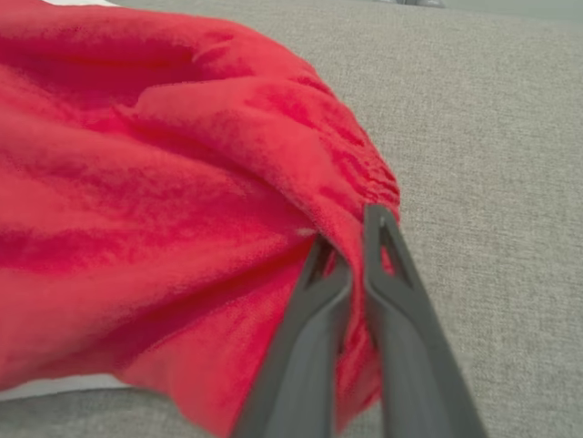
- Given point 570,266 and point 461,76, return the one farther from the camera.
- Point 461,76.
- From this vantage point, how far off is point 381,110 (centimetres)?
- 23.2 cm.
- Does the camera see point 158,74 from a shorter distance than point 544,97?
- Yes.
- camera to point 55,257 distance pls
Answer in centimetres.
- 16.0 cm.
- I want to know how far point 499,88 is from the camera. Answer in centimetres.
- 24.4 cm.
